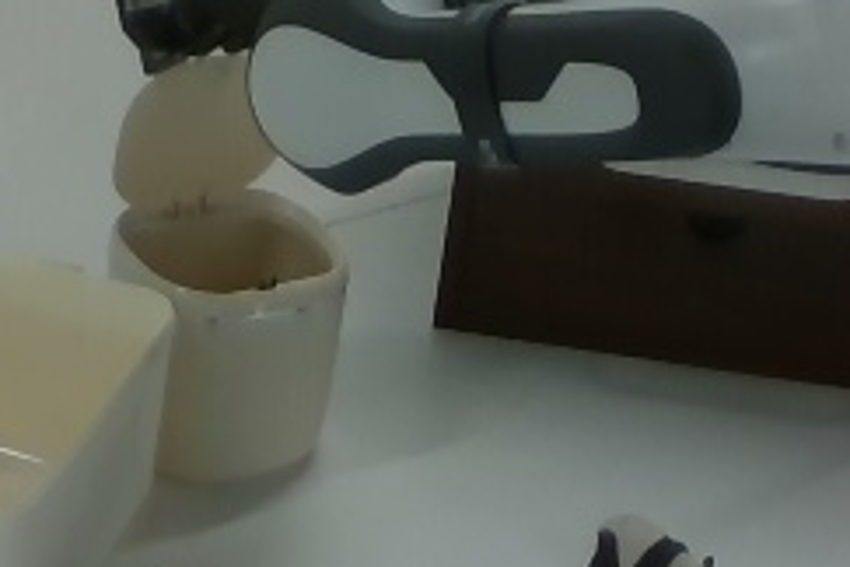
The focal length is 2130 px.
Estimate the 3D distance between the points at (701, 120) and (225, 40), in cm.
43.3
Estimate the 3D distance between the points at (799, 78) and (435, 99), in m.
0.158
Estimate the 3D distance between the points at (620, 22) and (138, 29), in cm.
40.0
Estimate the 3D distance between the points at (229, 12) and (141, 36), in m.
0.074
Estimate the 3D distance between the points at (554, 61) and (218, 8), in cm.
31.8
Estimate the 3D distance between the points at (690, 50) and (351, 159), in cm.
18.3
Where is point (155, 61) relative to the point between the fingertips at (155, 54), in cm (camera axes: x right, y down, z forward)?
0.1, 0.7, -1.6
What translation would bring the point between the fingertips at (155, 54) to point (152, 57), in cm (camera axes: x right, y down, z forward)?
-0.1, 0.5, -1.9
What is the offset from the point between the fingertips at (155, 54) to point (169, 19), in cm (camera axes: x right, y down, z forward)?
1.1, -1.1, -5.0
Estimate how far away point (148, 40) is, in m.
1.173
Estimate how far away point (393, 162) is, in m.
0.927
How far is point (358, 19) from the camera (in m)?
0.906
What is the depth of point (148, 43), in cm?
118.0
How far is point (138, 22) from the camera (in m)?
1.139
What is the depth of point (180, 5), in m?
1.131
